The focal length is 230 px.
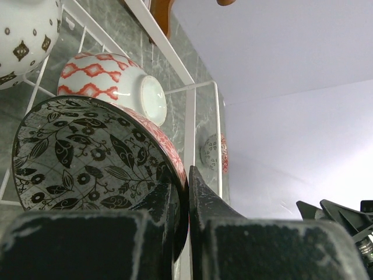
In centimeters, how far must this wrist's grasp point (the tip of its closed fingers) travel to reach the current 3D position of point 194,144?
12.9

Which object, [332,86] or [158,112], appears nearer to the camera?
[158,112]

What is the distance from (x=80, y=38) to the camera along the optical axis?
275 mm

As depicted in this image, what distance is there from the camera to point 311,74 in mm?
834

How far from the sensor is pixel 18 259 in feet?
0.10

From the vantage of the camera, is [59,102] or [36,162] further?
[36,162]

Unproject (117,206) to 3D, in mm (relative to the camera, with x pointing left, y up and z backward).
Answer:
(51, -48, -169)

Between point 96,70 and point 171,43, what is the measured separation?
1.306 ft

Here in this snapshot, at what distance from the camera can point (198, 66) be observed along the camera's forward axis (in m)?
0.72

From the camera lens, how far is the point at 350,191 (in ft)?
2.59

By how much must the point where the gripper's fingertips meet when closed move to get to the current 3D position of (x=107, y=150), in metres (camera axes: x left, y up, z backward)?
(0.058, 0.013, -0.015)

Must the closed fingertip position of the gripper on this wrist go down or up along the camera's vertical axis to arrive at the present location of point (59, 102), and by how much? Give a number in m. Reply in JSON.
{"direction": "up", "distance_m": 0.042}

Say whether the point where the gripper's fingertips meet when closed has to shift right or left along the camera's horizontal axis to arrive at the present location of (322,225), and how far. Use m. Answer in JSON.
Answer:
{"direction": "right", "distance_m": 0.020}

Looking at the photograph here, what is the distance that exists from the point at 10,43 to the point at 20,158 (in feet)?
0.26

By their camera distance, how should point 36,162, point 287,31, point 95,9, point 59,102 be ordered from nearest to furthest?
1. point 59,102
2. point 36,162
3. point 95,9
4. point 287,31

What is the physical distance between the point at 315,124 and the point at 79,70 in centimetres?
92.9

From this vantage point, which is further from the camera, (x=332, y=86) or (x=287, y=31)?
(x=332, y=86)

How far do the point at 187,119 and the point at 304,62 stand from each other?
0.67 m

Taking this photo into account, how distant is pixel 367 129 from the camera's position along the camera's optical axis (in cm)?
81.9

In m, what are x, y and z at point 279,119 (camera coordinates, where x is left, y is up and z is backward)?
(-0.394, 0.094, -0.957)

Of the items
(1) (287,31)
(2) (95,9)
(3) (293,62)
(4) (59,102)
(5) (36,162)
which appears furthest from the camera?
(3) (293,62)

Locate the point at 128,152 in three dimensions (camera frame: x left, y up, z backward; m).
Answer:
(0.040, -0.008, -0.160)

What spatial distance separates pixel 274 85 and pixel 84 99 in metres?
0.91

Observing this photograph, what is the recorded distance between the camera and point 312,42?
2.237 feet

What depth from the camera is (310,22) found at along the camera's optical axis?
1.991 ft

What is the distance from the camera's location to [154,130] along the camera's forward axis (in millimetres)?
126

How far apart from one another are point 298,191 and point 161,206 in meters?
0.90
